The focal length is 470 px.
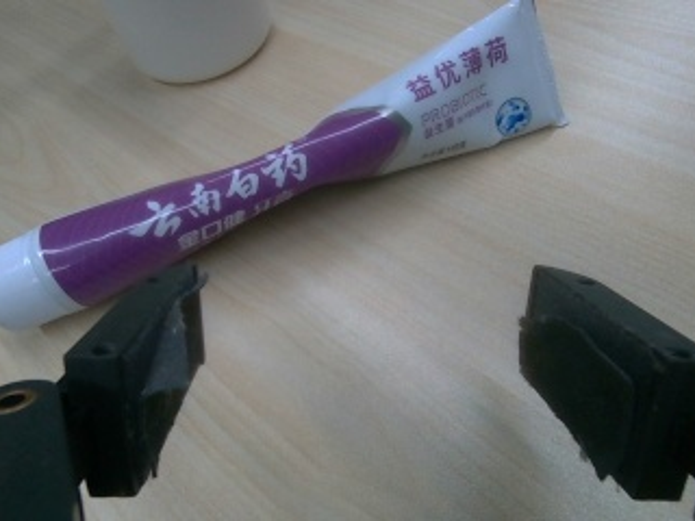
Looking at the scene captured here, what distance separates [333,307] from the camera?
0.144m

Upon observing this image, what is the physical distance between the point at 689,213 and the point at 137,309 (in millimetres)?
158

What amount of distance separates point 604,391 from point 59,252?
0.447ft

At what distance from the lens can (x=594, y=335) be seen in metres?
0.075

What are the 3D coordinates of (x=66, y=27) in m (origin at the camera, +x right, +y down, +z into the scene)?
(-0.156, -0.130, 0.251)

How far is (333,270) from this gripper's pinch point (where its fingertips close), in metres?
0.038

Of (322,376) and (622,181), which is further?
(622,181)

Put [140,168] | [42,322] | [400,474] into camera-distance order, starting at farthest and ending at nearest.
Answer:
[140,168]
[42,322]
[400,474]

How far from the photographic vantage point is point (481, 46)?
5.77 inches

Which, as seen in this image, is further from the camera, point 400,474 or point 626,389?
point 400,474

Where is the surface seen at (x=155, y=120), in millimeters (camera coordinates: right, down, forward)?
(-83, -61, 199)

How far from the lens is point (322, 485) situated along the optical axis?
0.386ft

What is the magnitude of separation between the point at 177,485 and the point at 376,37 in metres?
0.193

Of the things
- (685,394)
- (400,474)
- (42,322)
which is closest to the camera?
(685,394)

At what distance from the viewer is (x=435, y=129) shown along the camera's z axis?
14.8cm

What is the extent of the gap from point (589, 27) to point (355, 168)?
0.433 feet

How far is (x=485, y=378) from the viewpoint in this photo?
0.420 feet

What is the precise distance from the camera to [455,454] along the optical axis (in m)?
0.119

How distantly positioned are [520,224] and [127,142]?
0.158 metres

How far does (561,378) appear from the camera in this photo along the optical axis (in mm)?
84

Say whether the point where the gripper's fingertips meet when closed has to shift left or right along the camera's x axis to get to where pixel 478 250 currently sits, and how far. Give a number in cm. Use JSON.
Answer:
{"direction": "right", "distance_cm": 3.9}

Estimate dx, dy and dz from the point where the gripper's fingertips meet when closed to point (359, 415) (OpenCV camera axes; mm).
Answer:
(1, 35, 13)

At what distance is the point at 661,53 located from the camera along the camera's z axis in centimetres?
18.8

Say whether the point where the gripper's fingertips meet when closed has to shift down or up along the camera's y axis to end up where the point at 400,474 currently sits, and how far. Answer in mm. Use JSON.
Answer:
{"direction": "down", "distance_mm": 46}

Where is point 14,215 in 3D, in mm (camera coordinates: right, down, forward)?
(-132, -18, 178)

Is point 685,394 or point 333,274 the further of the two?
point 333,274

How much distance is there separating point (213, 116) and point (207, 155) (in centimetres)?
2.3
